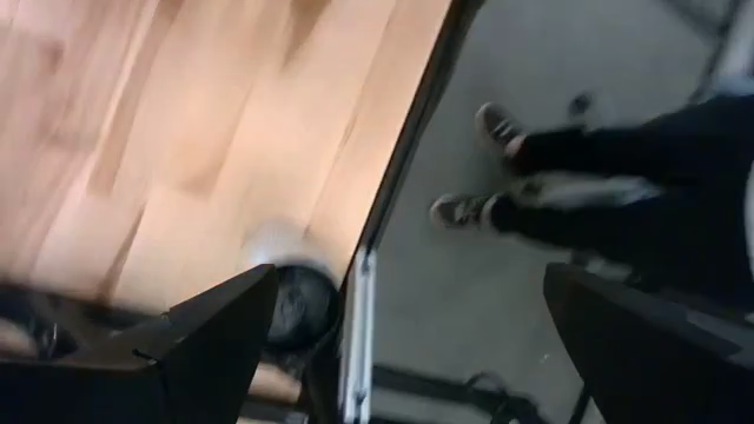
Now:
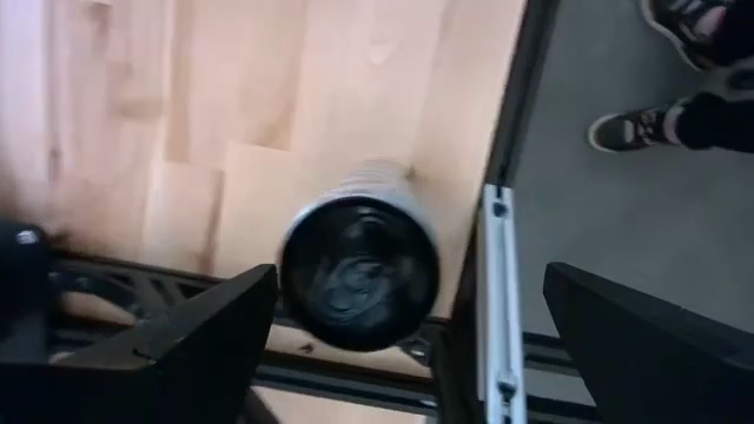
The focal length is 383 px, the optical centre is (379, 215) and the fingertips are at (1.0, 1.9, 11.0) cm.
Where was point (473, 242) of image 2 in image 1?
[343, 290]
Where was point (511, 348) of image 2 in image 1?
[365, 368]
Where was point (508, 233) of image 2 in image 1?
[369, 288]
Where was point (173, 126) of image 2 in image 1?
[102, 162]
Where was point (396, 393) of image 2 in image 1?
[266, 411]
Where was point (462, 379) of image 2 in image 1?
[326, 392]
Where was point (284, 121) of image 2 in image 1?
[212, 174]
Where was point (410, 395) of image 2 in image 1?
[277, 413]
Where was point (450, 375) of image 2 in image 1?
[318, 387]
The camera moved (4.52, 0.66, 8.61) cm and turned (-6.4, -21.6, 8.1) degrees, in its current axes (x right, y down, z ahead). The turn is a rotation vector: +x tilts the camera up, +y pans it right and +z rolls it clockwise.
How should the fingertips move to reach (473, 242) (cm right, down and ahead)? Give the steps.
In image 1: (343, 290)
Lens distortion: small
Corrected for the turn = (343, 290) rotated by (6.4, 21.6, -8.1) degrees = (498, 242)
Disparity in x = 498 - 473 = 25 px
Pixels from centre = 498 - 379 = 119 px
Depth = (focal length · move right - pixels from centre · move ahead) / disparity = (383 · 4.52 - 119 · 8.61) / 25 = (1731.16 - 1024.59) / 25 = 706.57 / 25 = 28.3 cm
Right of the camera = (x - centre x) · depth / focal length = (473 - 379) · 28.3 / 383 = 6.9 cm
Down from the camera = (y - centre y) · depth / focal length = (242 - 215) · 28.3 / 383 = 2.0 cm
From the fingertips = (right, down, depth) - fingertips = (6.9, 2.0, 28.3) - (1.0, 1.9, 11.0) = (5.9, 0.1, 17.3) cm
Between the fingers? no
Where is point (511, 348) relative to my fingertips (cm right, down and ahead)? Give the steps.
In image 1: (365, 368)
Lens distortion: small
Corrected for the turn = (365, 368) rotated by (6.4, 21.6, -8.1) degrees = (532, 319)
Disparity in y = 319 - 348 = -29 px
Pixels from centre = 319 - 215 = 104 px
Depth = (focal length · move down - pixels from centre · move ahead) / disparity = (383 · 0.66 - 104 · 8.61) / (-29) = (252.78 - 895.44) / (-29) = -642.66 / (-29) = 22.2 cm
Right of the camera = (x - centre x) · depth / focal length = (511 - 379) · 22.2 / 383 = 7.7 cm
Down from the camera = (y - centre y) · depth / focal length = (348 - 215) · 22.2 / 383 = 7.7 cm
From the fingertips = (right, down, depth) - fingertips = (7.7, 7.7, 22.2) - (1.0, 1.9, 11.0) = (6.7, 5.8, 11.2) cm
Between the fingers? no
